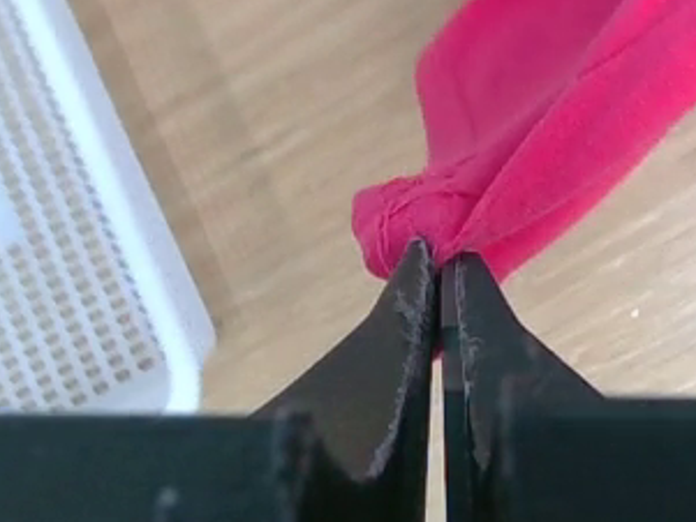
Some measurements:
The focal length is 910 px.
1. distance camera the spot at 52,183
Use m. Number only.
0.556
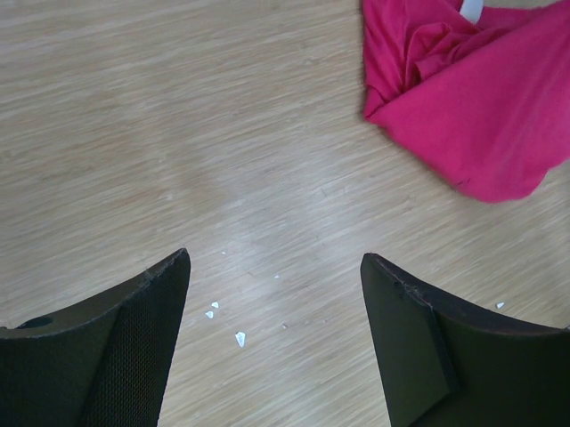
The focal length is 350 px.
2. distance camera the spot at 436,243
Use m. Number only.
0.414
